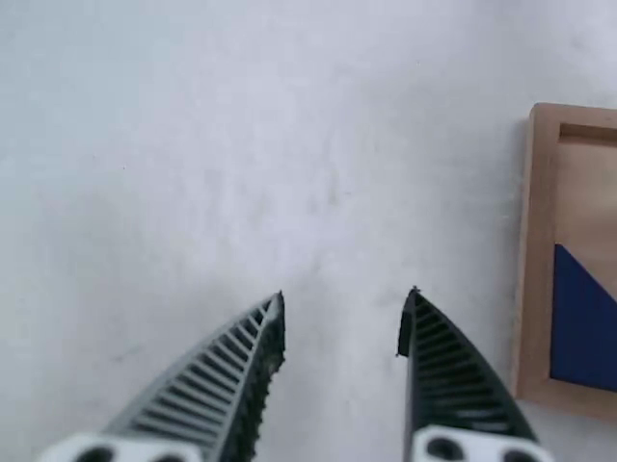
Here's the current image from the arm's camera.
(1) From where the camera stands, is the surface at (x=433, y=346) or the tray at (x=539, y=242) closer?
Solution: The surface at (x=433, y=346) is closer.
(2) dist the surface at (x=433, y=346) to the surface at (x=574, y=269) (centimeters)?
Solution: It's about 7.2 cm.
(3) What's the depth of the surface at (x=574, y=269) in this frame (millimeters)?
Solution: 147 mm from the camera.
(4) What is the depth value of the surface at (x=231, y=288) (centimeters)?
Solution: 16.3 cm or so.
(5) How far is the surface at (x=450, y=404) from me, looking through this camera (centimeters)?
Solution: 9.0 cm.
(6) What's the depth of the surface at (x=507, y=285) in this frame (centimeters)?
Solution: Close to 15.3 cm.
